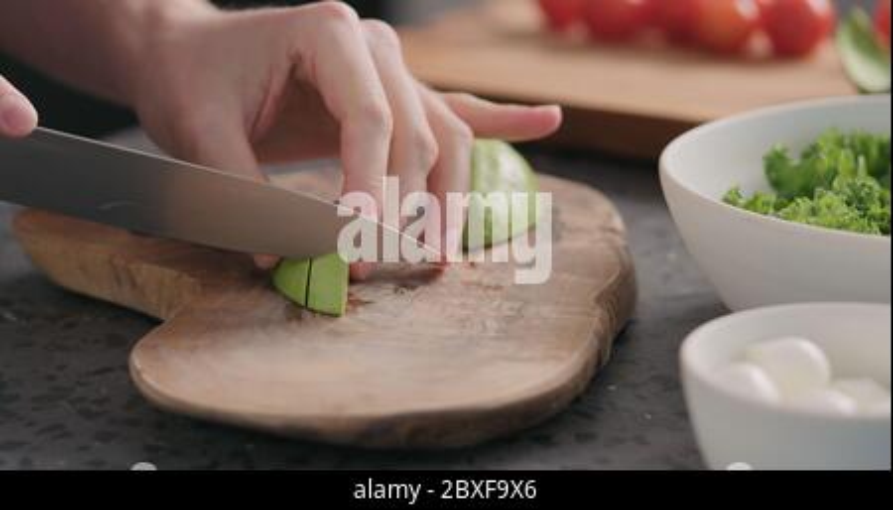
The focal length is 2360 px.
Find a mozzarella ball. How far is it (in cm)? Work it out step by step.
Location: (792, 366)
Edges: (747, 350), (830, 380)
Size in the image = √((830 − 747)² + (380 − 350)²) = 88 px
Actual size ≈ 3.5 cm
Distance from the camera = focal length × actual size ÷ size in the image = 2360 × 3.5 ÷ 88 = 93.9 cm
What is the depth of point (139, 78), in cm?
121.7
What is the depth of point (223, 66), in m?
1.17
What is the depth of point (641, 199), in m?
1.36
